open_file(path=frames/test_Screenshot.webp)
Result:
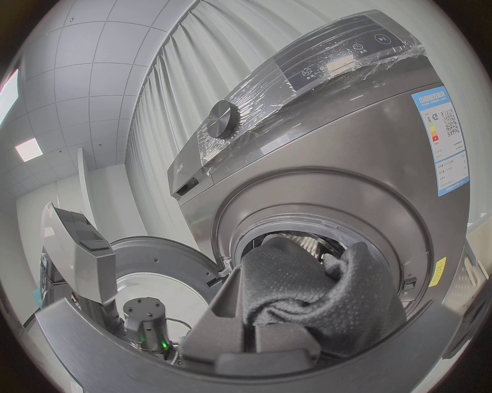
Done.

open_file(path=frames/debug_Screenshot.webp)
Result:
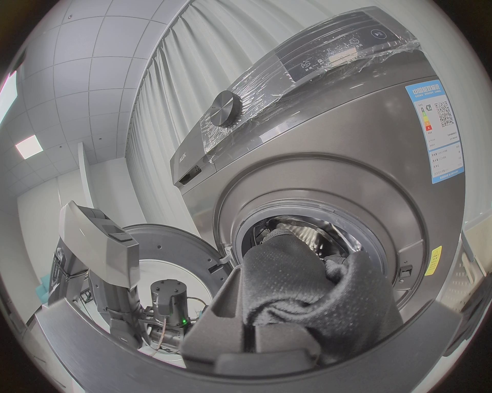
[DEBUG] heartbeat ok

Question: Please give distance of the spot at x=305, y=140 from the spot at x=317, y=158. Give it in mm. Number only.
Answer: 26

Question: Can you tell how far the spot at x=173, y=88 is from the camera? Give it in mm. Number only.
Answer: 1012

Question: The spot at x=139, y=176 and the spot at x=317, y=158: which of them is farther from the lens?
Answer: spot at x=139, y=176

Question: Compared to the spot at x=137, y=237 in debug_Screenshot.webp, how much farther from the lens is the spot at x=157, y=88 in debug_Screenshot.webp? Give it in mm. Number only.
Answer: 925

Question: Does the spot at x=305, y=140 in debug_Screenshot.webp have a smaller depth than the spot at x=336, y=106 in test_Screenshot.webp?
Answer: no

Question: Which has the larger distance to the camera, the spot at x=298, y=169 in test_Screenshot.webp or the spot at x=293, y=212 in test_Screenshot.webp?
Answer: spot at x=293, y=212 in test_Screenshot.webp

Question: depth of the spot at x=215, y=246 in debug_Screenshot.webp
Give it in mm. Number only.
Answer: 368

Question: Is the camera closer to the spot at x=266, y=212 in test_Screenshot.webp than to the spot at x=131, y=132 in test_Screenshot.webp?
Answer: yes

